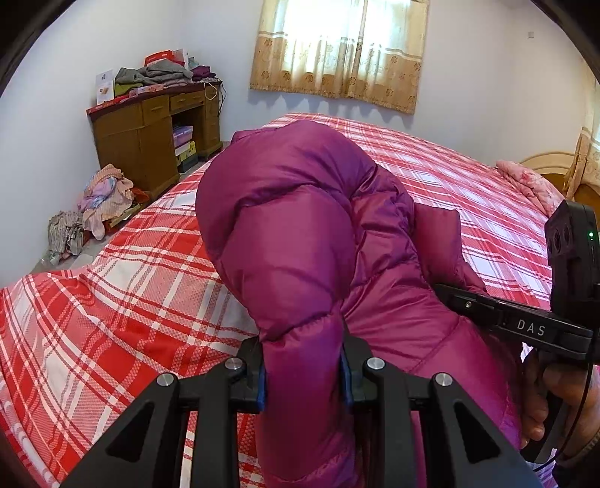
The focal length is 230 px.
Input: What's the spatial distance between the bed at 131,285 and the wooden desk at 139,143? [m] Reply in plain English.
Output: roughly 1.370 meters
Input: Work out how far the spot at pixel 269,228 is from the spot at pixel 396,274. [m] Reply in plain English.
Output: Just about 0.086 meters.
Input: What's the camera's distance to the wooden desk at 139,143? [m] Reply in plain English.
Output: I'd say 1.021 meters.
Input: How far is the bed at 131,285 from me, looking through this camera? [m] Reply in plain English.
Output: Looks like 0.197 meters.
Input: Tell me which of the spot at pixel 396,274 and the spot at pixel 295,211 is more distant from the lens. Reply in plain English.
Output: I'd go with the spot at pixel 396,274.
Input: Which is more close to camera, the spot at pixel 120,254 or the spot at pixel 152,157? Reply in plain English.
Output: It looks like the spot at pixel 120,254 is nearer.
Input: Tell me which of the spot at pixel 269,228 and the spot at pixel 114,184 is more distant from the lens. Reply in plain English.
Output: It would be the spot at pixel 114,184.
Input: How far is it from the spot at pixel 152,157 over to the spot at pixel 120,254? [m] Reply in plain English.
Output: Looks like 1.362 meters.
